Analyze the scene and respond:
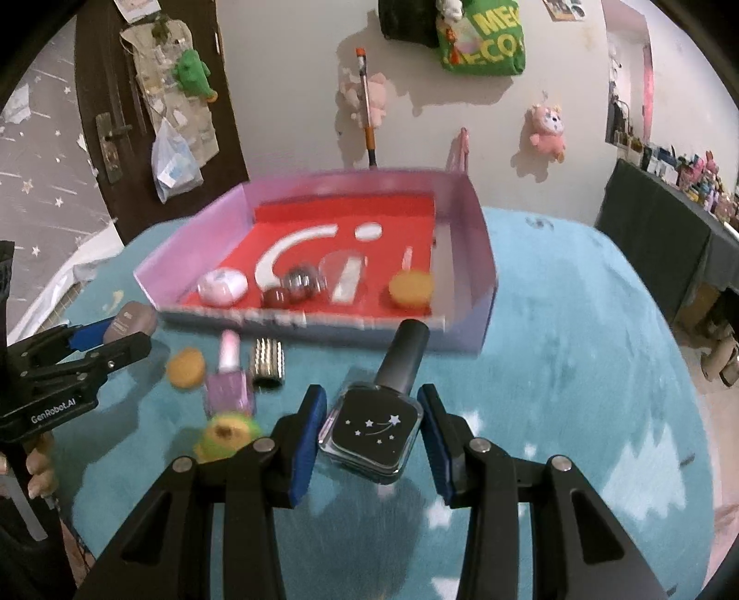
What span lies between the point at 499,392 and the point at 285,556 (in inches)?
6.53

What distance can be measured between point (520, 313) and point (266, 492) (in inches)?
8.86

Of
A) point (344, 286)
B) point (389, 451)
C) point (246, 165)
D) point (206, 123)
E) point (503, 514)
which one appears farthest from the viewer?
point (246, 165)

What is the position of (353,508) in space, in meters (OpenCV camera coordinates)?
(-0.009, 0.102, 0.129)

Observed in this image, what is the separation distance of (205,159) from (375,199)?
1063 millimetres

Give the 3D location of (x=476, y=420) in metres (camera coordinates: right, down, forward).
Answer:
(0.065, 0.062, 0.158)

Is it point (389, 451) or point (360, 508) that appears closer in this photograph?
point (389, 451)

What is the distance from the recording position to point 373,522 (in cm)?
12.2

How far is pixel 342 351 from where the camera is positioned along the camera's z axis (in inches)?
8.16

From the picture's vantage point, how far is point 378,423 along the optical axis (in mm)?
101

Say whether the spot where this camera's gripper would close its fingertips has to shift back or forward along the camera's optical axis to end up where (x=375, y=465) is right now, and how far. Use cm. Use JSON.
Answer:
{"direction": "back", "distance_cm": 3.8}

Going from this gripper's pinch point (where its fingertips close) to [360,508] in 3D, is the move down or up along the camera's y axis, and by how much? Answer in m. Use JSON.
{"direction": "down", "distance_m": 0.065}

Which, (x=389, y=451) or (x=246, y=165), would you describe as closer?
(x=389, y=451)

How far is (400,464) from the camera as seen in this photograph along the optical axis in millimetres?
92

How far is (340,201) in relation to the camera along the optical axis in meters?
0.342

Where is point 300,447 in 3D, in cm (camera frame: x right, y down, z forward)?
(-2.1, 3.9, 8.0)

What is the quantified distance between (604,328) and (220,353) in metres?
0.331

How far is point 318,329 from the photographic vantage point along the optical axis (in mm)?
190

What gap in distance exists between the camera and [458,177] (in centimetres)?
29.5

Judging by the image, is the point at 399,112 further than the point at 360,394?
Yes

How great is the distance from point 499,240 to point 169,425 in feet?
1.251

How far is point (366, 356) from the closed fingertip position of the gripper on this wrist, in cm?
7.4

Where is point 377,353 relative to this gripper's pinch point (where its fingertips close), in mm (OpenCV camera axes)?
(4, -12, 74)

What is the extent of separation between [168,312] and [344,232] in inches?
8.65

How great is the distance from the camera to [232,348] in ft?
0.660

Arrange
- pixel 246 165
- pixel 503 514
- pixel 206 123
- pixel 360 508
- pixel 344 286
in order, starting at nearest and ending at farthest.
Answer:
pixel 503 514 → pixel 360 508 → pixel 344 286 → pixel 206 123 → pixel 246 165

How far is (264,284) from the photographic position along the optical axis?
276mm
